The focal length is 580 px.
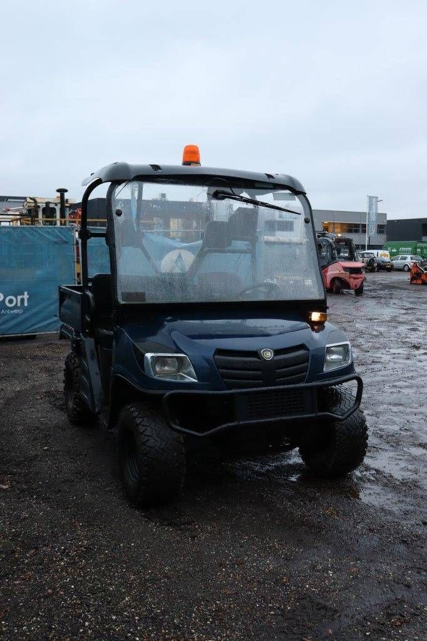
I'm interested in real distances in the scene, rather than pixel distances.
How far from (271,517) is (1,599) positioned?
5.64 ft

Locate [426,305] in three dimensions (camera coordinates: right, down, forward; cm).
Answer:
(749, -52, 2031)

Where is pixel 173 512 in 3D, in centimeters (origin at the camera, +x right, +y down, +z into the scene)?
(-27, 130, 389)

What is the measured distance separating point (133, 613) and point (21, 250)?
383 inches

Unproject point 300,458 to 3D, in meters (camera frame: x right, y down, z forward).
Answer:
(0.76, 1.20, 5.01)

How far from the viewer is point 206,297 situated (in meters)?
4.20

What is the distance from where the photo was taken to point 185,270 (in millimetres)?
4227

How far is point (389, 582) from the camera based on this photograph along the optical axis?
3111 millimetres

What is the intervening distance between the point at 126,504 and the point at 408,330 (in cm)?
1121

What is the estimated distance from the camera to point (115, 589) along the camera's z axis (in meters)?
3.00

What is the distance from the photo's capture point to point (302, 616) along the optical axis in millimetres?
2812

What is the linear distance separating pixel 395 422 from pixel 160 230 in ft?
11.9

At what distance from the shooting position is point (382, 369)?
9.19m

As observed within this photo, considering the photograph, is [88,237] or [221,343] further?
[88,237]

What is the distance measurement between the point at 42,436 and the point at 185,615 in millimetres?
3172

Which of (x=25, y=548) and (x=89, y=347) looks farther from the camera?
(x=89, y=347)

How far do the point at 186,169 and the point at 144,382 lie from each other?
1674 millimetres

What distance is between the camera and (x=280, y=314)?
4363 mm

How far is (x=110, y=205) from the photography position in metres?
4.12

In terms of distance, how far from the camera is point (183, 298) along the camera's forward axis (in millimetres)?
4148

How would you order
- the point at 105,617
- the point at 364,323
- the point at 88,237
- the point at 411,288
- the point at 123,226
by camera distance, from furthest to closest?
the point at 411,288 → the point at 364,323 → the point at 88,237 → the point at 123,226 → the point at 105,617

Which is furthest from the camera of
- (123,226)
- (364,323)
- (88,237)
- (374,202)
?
(374,202)

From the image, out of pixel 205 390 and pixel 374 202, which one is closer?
pixel 205 390
